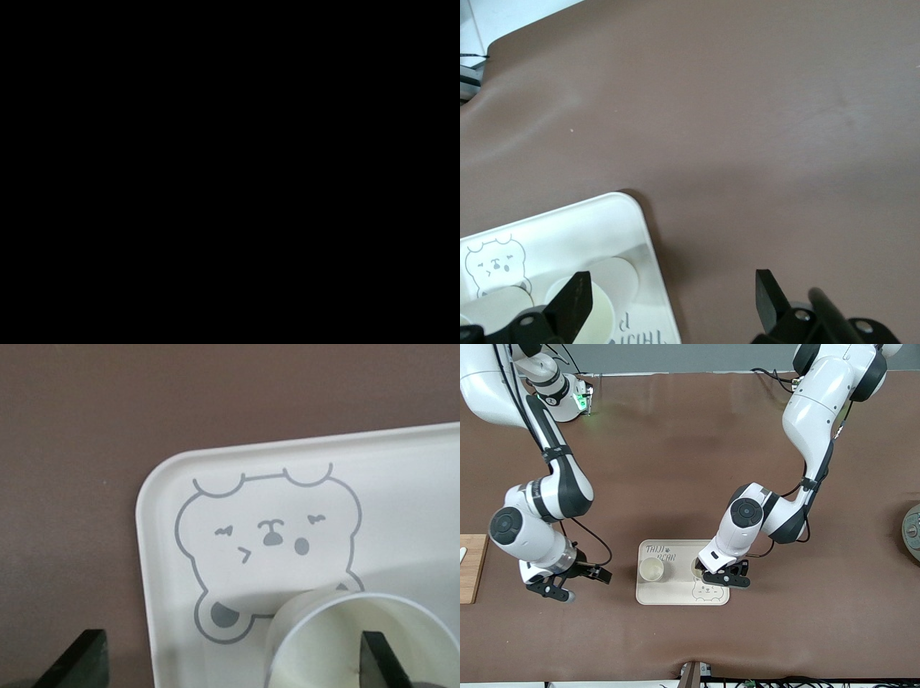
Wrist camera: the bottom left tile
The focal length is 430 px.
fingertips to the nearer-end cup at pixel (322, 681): 88 millimetres
